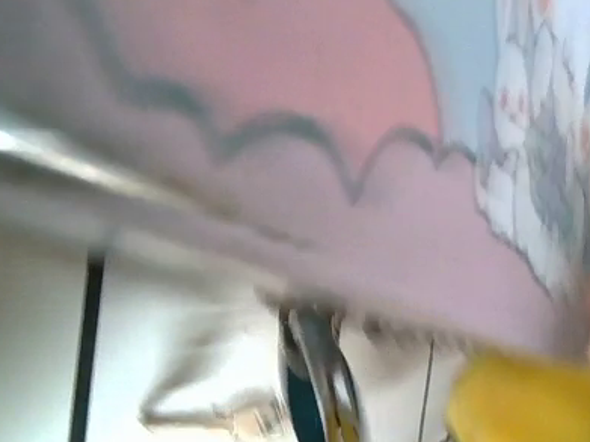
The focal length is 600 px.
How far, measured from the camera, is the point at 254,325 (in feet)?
0.514

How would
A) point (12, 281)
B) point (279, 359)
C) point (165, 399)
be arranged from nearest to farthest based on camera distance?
point (12, 281)
point (165, 399)
point (279, 359)

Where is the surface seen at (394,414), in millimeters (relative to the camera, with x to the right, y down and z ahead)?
(43, 83, 247)

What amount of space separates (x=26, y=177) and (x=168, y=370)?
5.3 centimetres

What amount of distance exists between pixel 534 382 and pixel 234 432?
0.082 metres

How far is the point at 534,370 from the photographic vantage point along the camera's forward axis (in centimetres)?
15.6

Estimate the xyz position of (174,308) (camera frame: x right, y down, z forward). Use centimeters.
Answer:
(-2.6, 1.9, 13.1)

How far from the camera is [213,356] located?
14.3 cm

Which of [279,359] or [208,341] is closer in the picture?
[208,341]

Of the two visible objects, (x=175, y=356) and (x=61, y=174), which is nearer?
(x=61, y=174)

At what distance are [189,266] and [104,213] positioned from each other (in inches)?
1.05

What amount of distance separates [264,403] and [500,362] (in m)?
0.066

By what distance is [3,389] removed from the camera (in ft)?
0.326

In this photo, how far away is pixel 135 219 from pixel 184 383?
42 mm

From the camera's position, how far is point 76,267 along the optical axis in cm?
11.0

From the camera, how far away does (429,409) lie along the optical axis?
0.936ft

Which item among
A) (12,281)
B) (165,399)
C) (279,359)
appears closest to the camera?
(12,281)

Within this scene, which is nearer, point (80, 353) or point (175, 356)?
point (80, 353)

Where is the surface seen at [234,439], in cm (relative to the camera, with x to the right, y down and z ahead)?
(-1.6, 5.7, 15.3)

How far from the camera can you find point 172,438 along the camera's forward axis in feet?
0.439

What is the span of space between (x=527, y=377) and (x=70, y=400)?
4.48 inches

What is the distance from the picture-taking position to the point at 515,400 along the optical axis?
0.153 meters

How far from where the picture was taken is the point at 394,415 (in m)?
0.247
